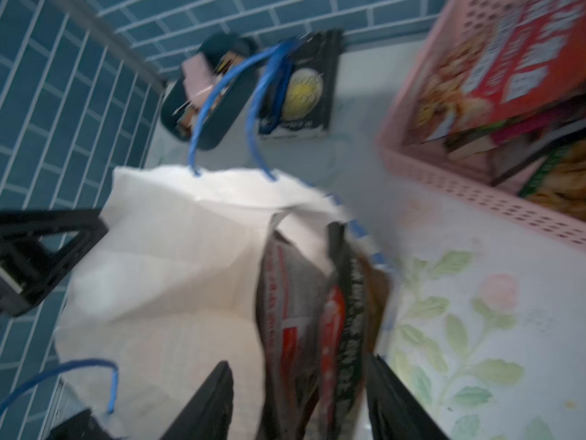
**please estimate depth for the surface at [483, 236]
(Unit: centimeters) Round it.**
In camera coordinates, the surface at [483, 236] has a depth of 35 cm.

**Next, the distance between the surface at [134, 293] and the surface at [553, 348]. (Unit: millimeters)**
Measured in 3D, the distance from the surface at [134, 293] to the surface at [553, 348] is 505 mm.

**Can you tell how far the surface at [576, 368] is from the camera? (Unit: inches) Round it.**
Relative to the camera, the surface at [576, 368] sits at a depth of 11 in.

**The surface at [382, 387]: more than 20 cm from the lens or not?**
No.

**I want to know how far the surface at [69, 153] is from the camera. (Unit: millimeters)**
The surface at [69, 153] has a depth from the camera of 578 mm.

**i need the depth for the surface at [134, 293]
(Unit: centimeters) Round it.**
In this image, the depth of the surface at [134, 293] is roughly 28 cm.

